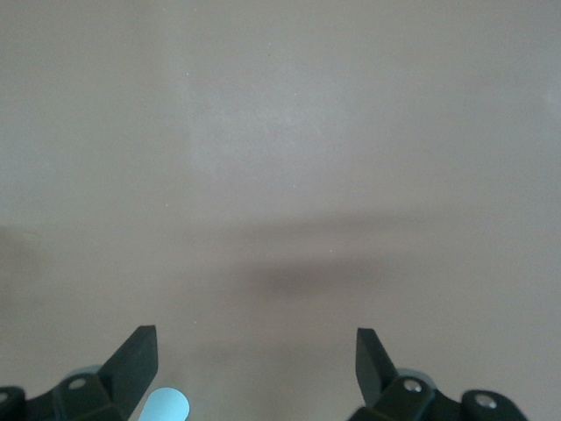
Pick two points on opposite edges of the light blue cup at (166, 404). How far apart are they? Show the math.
Real size ≈ 7.2 cm
Edges: (145, 404), (188, 404)
Size in the image = 188 - 145 = 43 px
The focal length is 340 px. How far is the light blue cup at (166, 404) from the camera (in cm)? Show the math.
Distance from the camera = focal length × real size / size in the image = 340 × 7.2 / 43 = 56.9 cm
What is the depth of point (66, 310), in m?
0.569
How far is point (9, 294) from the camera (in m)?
0.568
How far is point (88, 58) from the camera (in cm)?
51.1
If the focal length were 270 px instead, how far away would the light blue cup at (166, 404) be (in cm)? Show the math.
Distance from the camera = focal length × real size / size in the image = 270 × 7.2 / 43 = 45.2 cm
